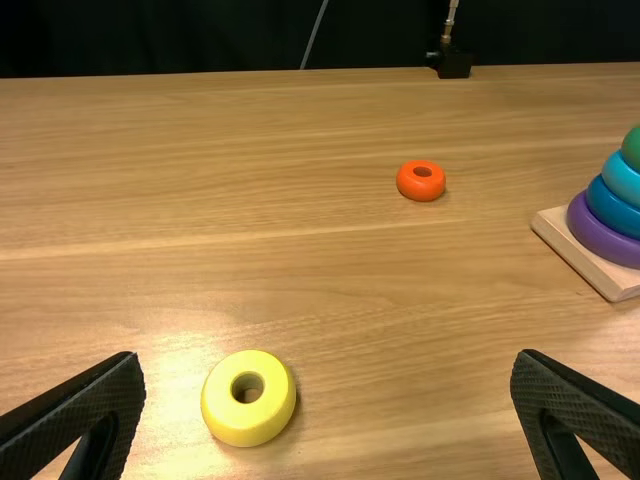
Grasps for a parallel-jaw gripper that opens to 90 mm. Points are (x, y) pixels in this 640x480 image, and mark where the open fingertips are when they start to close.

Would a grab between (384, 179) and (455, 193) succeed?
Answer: Yes

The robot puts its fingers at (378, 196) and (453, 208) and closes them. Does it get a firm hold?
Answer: No

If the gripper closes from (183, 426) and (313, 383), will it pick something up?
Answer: Yes

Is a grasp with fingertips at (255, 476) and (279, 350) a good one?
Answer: Yes

